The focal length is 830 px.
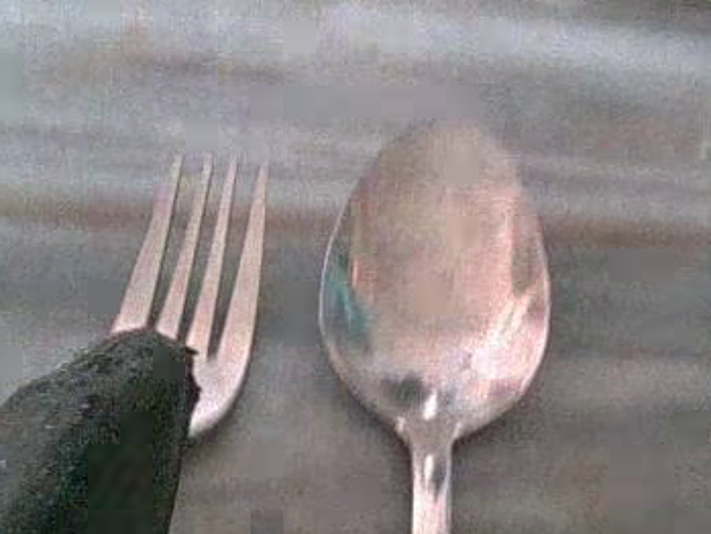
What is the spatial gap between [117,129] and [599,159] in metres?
0.12

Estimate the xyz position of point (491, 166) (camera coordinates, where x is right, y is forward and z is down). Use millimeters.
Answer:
(33, 200, -24)

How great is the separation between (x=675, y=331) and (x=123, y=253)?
107 millimetres

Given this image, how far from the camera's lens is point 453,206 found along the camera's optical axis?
0.600ft

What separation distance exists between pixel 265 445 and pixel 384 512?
0.84 inches

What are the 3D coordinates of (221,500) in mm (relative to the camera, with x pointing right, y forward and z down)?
(-19, 117, 34)

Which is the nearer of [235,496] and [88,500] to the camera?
[88,500]

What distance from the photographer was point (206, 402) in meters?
0.13

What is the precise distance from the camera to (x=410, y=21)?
10.66 inches

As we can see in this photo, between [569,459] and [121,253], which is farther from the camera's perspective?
[121,253]

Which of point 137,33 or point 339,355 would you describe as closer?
point 339,355

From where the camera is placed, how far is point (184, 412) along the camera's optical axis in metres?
0.09

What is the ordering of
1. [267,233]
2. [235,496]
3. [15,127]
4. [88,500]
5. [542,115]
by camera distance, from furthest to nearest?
[542,115]
[15,127]
[267,233]
[235,496]
[88,500]

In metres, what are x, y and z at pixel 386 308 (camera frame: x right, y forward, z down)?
(0.006, 0.153, 0.008)

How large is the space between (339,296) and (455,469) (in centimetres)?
4.4

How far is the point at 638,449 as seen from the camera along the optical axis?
131 mm

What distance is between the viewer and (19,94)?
0.677ft

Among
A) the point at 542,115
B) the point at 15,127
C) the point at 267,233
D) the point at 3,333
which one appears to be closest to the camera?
the point at 3,333

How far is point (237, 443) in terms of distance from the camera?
4.93 inches

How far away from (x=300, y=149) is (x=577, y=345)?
3.26 inches

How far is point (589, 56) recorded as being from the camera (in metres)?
0.26

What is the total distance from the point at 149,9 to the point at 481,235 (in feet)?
0.45

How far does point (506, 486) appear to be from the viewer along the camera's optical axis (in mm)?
123
